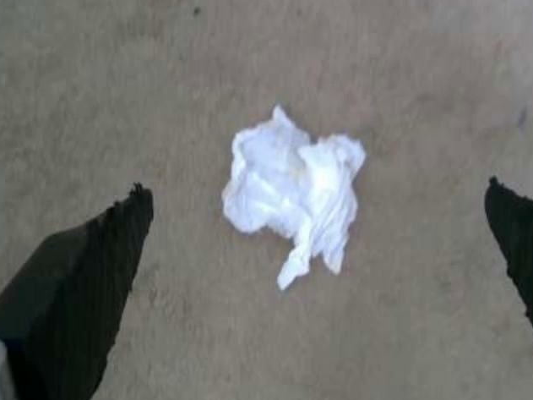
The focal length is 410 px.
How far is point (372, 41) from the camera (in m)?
0.38
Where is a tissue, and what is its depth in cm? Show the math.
Pixel: (295, 189)
Edges: (225, 186), (355, 213)
Size in the image = √((355 − 225)² + (213 − 186)²) = 133 px
Real size ≈ 10.2 cm
Depth = focal length × real size ÷ size in the image = 410 × 10.2 ÷ 133 = 31.4 cm
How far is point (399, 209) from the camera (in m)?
0.34
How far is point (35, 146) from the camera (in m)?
0.34
